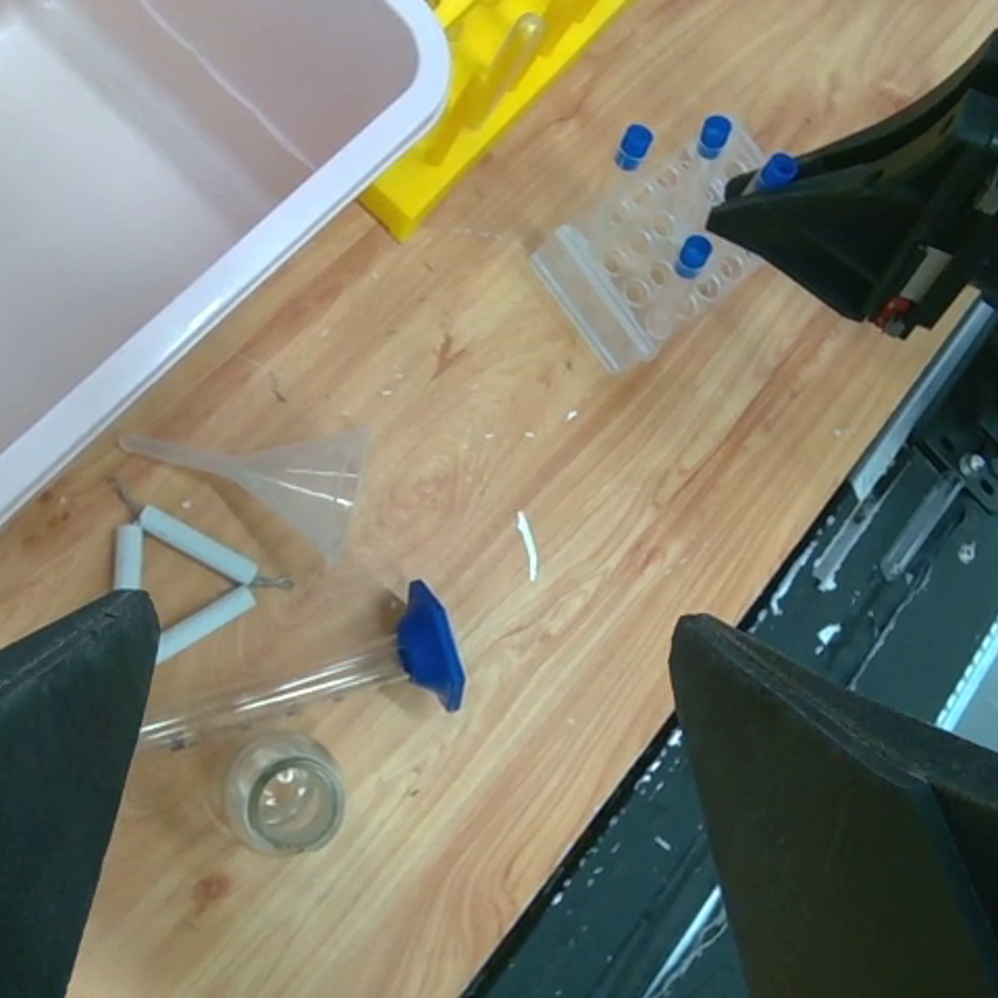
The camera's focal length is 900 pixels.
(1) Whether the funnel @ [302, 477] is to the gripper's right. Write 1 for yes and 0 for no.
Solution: 0
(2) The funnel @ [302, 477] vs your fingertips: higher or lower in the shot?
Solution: higher
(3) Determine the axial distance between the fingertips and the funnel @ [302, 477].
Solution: 0.192 m
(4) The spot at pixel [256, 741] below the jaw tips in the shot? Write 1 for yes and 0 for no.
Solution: 1
